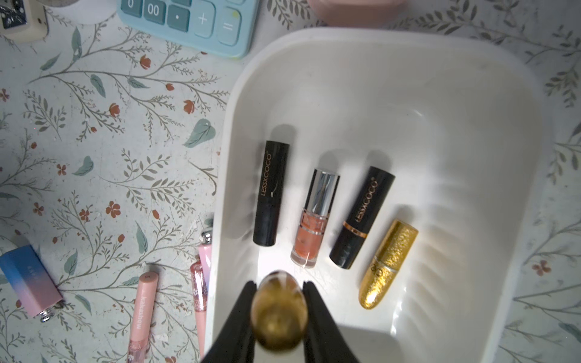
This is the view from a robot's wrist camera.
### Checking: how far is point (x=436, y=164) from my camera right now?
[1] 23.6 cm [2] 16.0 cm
[2]

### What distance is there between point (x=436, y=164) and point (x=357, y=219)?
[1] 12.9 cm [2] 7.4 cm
[2]

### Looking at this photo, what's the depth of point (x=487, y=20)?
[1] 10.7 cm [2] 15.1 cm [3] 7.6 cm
[2]

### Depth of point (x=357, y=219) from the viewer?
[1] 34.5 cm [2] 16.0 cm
[2]

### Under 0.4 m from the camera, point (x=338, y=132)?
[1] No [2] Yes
[2]

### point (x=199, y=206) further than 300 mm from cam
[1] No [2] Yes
[1]

